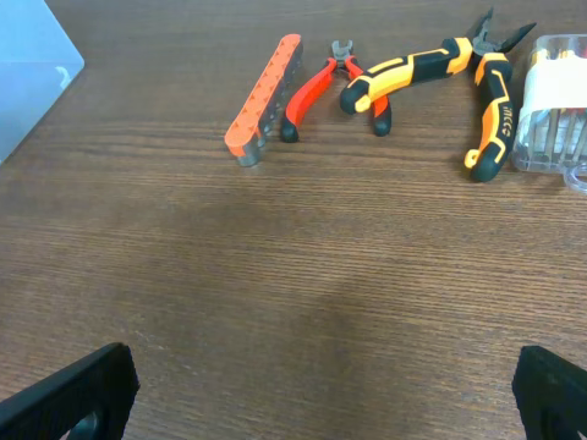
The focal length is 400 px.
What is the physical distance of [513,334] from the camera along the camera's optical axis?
0.18 m

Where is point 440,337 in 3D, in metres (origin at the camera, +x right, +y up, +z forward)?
(0.070, -0.056, 0.185)

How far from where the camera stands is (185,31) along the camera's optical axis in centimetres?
40.2

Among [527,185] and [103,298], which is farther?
[103,298]

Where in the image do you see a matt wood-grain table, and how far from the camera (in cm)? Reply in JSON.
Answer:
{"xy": [300, 280], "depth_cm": 22.0}

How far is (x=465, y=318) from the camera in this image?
0.612ft

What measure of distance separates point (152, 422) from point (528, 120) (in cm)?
24.9

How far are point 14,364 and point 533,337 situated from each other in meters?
0.28

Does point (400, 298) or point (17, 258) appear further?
point (17, 258)

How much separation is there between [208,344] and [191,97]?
21.3 centimetres

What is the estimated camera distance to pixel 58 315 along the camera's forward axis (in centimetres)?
24.7

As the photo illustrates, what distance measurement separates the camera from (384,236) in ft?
0.73

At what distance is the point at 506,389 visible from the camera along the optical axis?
0.545ft

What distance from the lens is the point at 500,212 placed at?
0.21m

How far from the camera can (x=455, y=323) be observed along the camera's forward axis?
18.6 cm

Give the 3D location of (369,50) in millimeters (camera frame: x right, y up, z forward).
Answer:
(62, 137, 316)

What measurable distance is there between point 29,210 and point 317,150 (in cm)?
21.8
